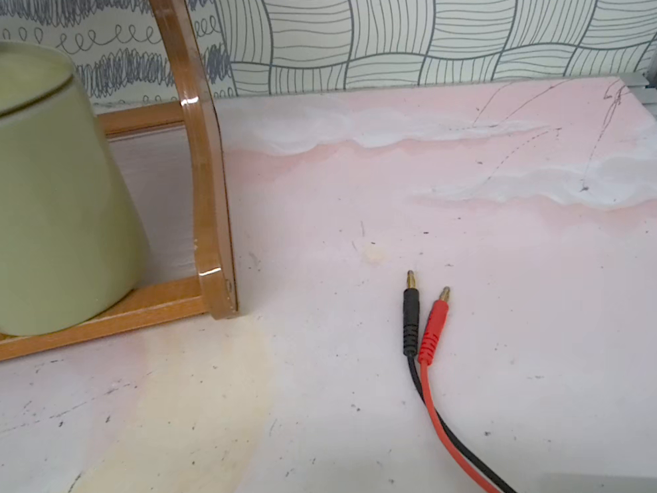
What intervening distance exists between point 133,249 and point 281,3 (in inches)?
10.10

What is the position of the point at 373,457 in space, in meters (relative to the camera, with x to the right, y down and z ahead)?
(0.018, 0.080, 0.173)

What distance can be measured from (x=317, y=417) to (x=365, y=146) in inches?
7.84

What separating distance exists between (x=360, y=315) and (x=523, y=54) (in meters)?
0.310

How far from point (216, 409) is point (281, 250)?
0.094 m

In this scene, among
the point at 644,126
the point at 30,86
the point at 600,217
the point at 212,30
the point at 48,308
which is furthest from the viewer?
the point at 212,30

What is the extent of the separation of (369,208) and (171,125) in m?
0.156

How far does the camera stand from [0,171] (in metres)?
0.162

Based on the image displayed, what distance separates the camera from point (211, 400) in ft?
0.649

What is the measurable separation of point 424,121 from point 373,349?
200 millimetres

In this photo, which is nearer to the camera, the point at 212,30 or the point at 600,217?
the point at 600,217

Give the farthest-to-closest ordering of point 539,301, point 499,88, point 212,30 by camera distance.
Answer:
1. point 212,30
2. point 499,88
3. point 539,301

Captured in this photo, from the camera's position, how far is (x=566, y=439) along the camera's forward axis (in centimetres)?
16.9

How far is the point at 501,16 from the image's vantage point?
38.9cm

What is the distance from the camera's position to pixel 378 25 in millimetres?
395

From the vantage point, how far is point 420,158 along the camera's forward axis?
31.4 centimetres

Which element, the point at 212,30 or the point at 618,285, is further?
the point at 212,30

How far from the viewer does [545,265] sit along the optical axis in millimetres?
236

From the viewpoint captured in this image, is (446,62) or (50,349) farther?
(446,62)

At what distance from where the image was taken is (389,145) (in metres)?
0.330

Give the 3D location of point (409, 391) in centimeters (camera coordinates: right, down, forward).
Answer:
(3.7, 6.0, 19.1)

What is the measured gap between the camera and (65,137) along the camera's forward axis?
174 mm

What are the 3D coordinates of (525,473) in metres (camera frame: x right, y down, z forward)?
(0.077, 0.083, 0.161)
